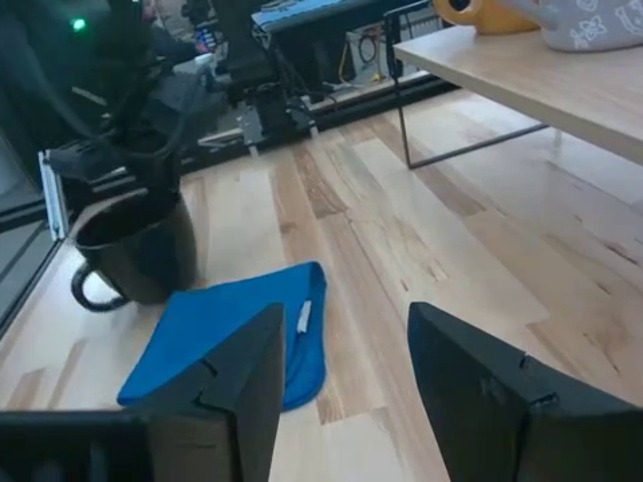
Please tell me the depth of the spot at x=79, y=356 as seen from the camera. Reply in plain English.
0.39 meters.

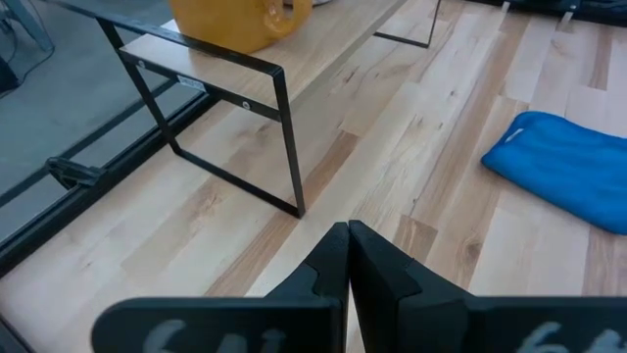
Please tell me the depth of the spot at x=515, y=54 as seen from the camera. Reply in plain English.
0.53 meters.

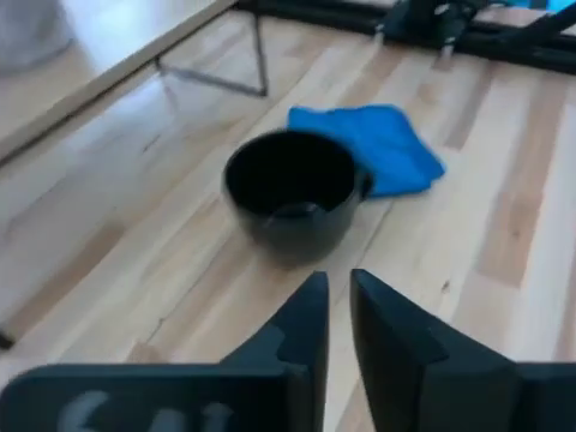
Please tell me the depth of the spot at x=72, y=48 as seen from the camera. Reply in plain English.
0.34 meters.

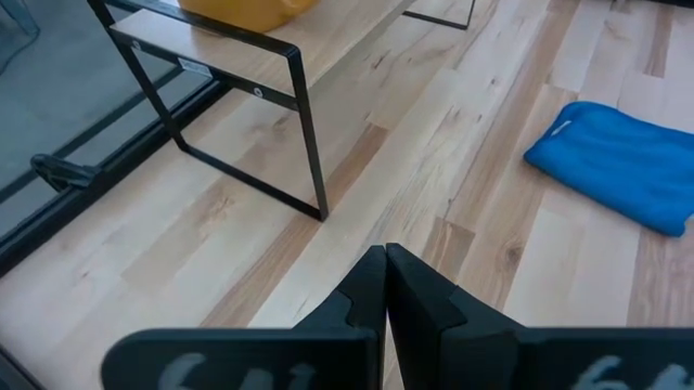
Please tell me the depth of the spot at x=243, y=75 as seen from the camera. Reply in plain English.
0.24 meters.

